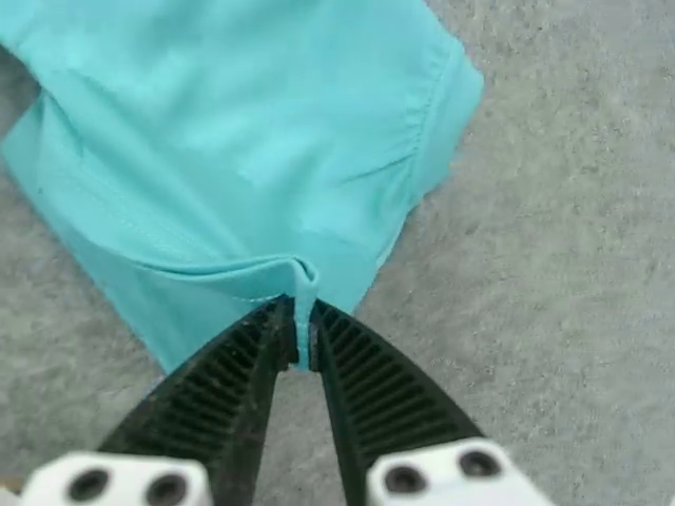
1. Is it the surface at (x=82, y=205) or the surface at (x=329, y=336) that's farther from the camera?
surface at (x=82, y=205)
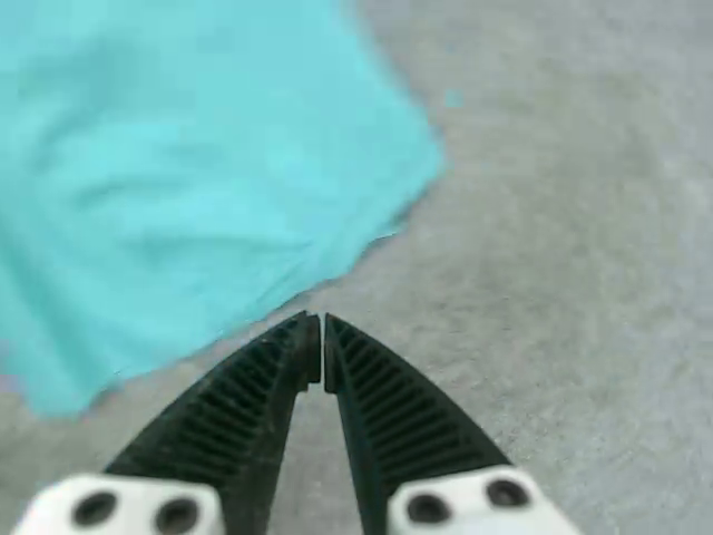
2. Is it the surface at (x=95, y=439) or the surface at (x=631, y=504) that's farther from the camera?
surface at (x=631, y=504)
